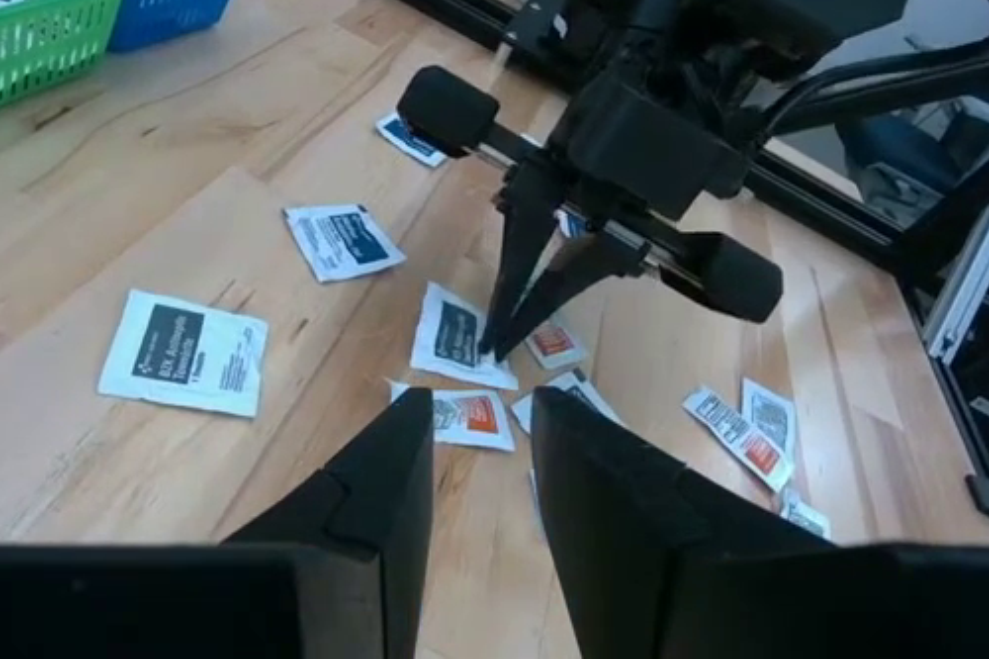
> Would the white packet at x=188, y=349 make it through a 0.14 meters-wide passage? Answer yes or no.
yes
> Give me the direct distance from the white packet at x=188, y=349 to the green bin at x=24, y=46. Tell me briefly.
Just about 0.161 meters.
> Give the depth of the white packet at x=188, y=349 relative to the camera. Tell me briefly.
About 0.255 meters.
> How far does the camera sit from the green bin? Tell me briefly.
About 0.283 meters from the camera.
